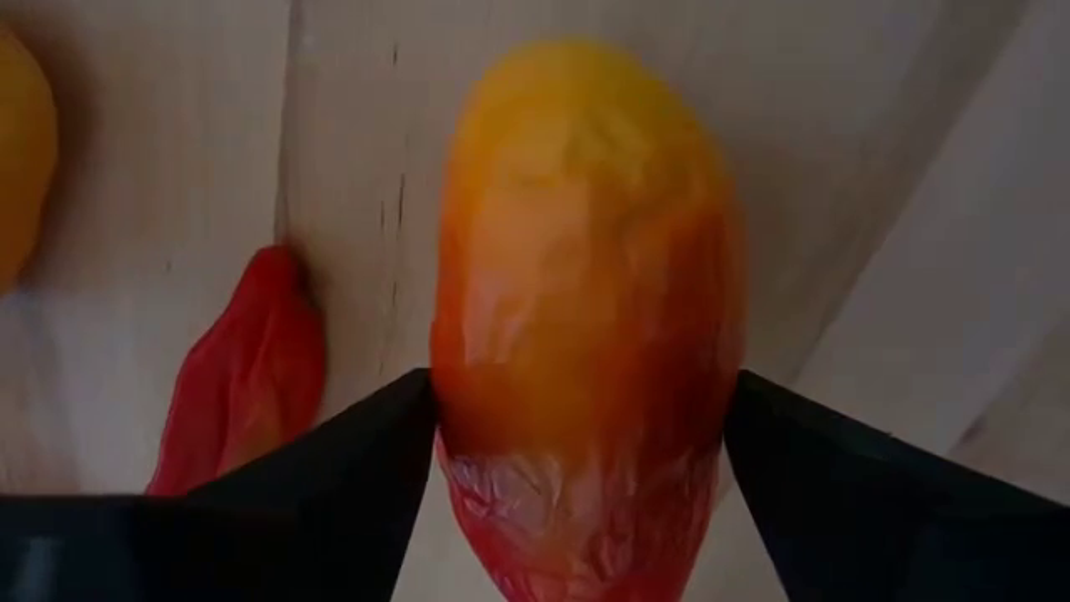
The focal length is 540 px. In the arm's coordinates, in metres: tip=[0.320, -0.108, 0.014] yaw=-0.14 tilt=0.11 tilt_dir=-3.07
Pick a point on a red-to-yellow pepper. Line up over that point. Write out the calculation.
Red-to-yellow pepper: at (584, 234)
Spot straight below the gripper: (588, 400)
Offset right in the image ≈ 0.000 m
Offset up in the image ≈ 0.038 m
Image right, in the arm's axes = (cos(yaw), sin(yaw)) = (cos(-0.14), sin(-0.14)) = (0.990, -0.140)
Image up, in the arm's axes = (-sin(yaw), cos(yaw)) = (0.140, 0.990)
Move = offset right × image right + offset up × image up = 0.000 × (0.990, -0.140) + 0.038 × (0.140, 0.990) = (0.005, 0.038) m
New position = tip + move = (0.320, -0.108) + (0.005, 0.038) = (0.325, -0.070) m
Distance to move = √(0.005² + 0.038²) = 0.038 m
Lined up to begin with (within 0.02 m)? 0.038 ≥ 0.02, so no
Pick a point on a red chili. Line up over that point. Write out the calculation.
Red chili: at (234, 385)
Spot straight below the gripper: (588, 400)
Offset right in the image ≈ -0.083 m
Offset up in the image ≈ -0.007 m (measured in the arm's xy plane; from this camera angle, the point appears above the landing spot)
Image right, in the arm's axes = (cos(yaw), sin(yaw)) = (cos(-0.14), sin(-0.14)) = (0.990, -0.140)
Image up, in the arm's axes = (-sin(yaw), cos(yaw)) = (0.140, 0.990)
Move = offset right × image right + offset up × image up = -0.083 × (0.990, -0.140) + (-0.007) × (0.140, 0.990) = (-0.083, 0.005) m
New position = tip + move = (0.320, -0.108) + (-0.083, 0.005) = (0.237, -0.103) m
Distance to move = √((-0.083)² + 0.005²) = 0.083 m
Lined up to begin with (within 0.02 m)? 0.083 ≥ 0.02, so no
